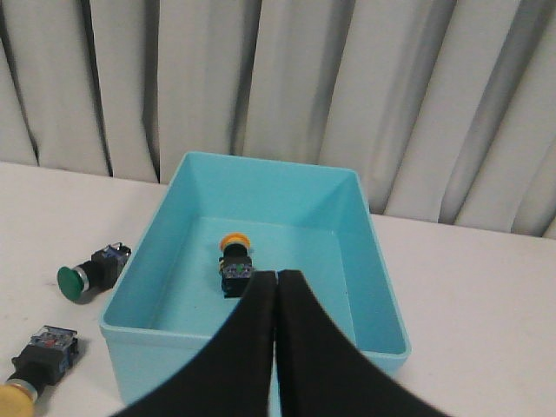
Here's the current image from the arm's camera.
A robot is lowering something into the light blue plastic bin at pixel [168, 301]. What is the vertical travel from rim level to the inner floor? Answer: ~0.10 metres
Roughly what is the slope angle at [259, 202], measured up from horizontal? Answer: ~89°
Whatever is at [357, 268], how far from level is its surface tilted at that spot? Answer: ~87°
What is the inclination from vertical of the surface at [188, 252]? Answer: ~89°
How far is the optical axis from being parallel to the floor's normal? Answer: ~58°
